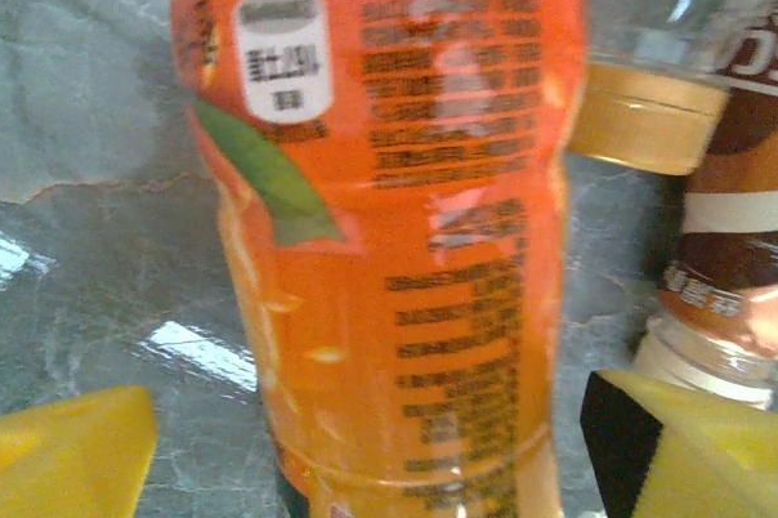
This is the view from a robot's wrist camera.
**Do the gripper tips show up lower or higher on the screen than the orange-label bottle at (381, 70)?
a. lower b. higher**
a.

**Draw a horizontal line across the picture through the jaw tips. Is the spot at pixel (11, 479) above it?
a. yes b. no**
b.

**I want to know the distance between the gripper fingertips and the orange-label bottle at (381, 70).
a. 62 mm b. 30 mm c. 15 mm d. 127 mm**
a.

